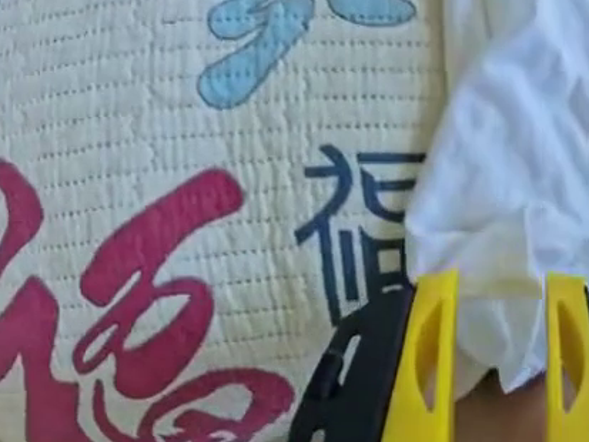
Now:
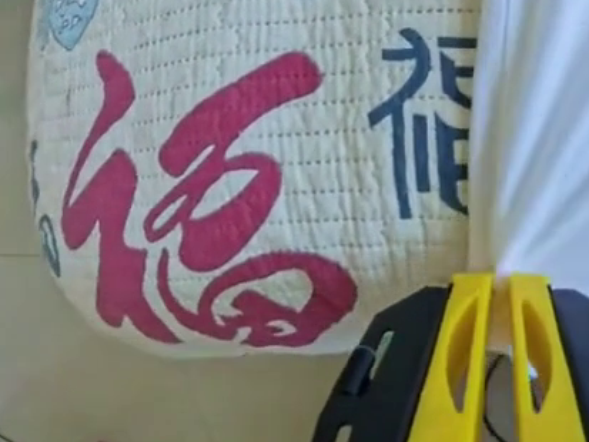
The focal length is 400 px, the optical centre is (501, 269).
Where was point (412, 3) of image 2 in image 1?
[331, 118]
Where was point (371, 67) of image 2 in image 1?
[294, 184]
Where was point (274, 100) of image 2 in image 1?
[197, 220]
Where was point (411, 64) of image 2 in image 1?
[333, 181]
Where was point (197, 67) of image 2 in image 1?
[112, 186]
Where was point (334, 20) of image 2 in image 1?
[252, 134]
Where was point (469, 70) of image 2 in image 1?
[388, 184]
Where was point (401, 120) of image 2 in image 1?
[328, 236]
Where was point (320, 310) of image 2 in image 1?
[259, 415]
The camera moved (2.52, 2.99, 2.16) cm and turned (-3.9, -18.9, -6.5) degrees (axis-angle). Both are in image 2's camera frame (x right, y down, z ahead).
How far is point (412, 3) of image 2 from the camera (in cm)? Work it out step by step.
Same point in image 1: (331, 118)
Lens distortion: too large to triangulate
Depth by eye ≈ 14.2 cm
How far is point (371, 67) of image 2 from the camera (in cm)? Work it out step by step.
Same point in image 1: (294, 184)
Lens distortion: too large to triangulate
Depth by eye ≈ 14.8 cm
